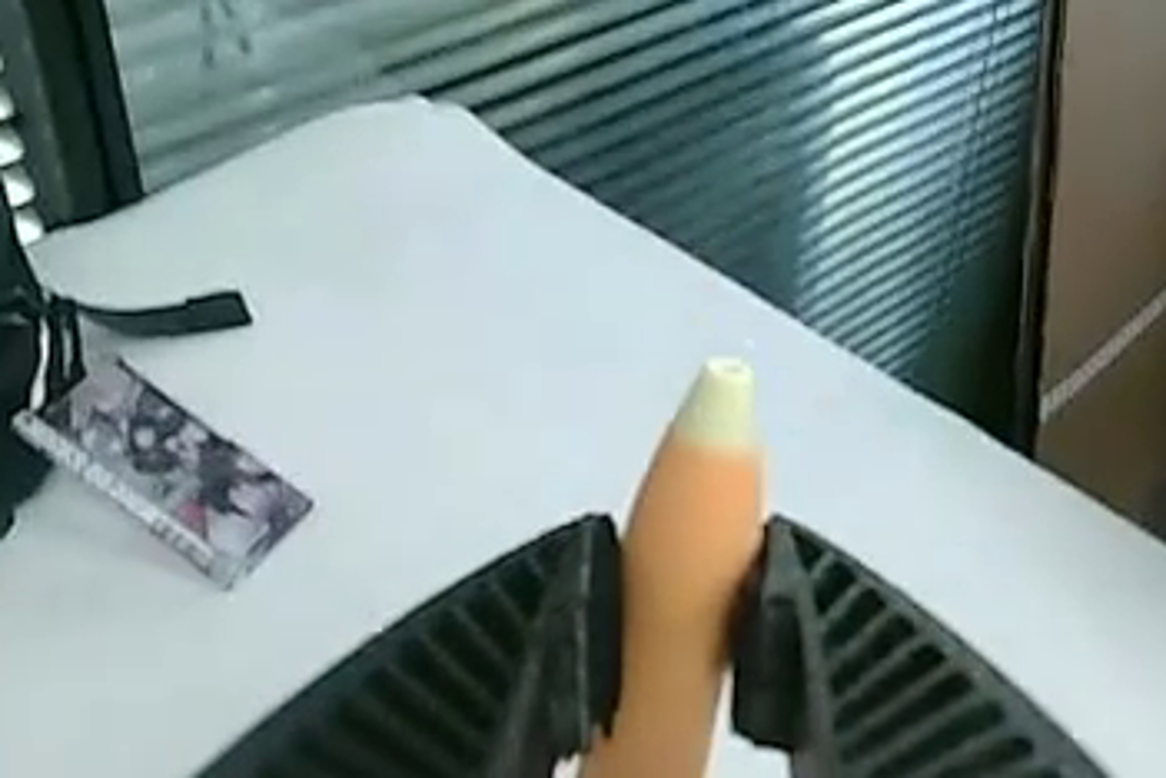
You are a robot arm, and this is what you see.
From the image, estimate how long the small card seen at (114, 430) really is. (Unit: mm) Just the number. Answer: 96
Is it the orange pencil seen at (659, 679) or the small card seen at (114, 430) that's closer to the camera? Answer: orange pencil
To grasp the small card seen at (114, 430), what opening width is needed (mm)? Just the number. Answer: 42
